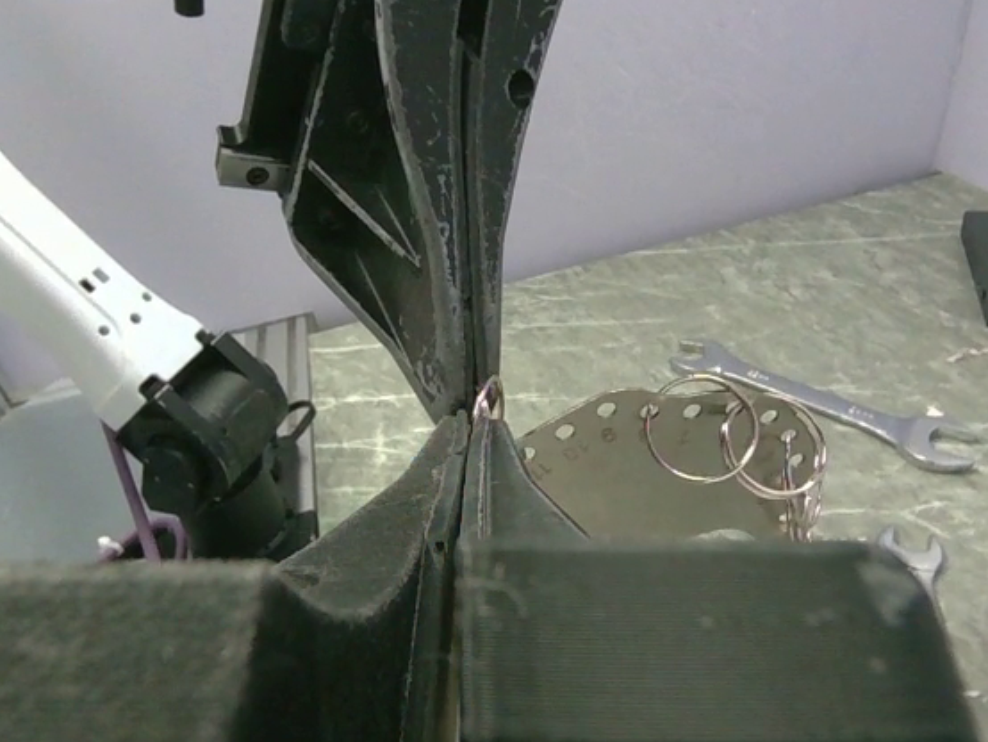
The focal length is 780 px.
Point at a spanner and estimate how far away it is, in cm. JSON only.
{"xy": [910, 432], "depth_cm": 52.0}
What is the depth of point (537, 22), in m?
0.185
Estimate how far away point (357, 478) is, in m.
0.572
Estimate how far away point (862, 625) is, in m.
0.032
